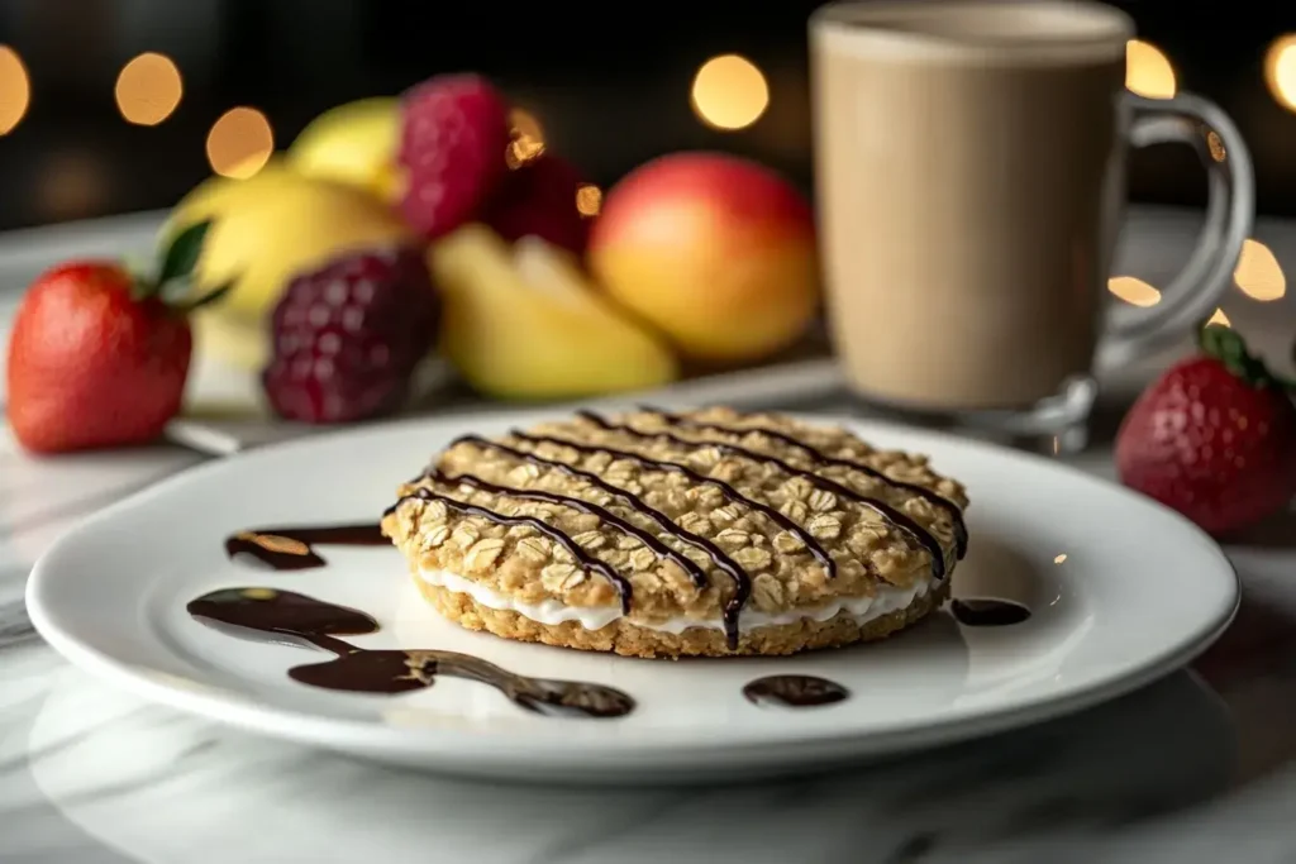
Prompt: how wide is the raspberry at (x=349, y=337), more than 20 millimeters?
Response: Yes.

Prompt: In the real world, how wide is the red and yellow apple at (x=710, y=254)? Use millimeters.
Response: Maybe 55 millimeters.

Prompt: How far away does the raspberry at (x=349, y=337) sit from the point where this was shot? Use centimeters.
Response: Approximately 57.2 centimeters.

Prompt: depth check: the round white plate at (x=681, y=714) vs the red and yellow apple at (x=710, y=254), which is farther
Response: The red and yellow apple, I'd say.

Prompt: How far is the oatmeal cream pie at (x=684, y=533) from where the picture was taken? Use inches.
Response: The depth is 16.7 inches.

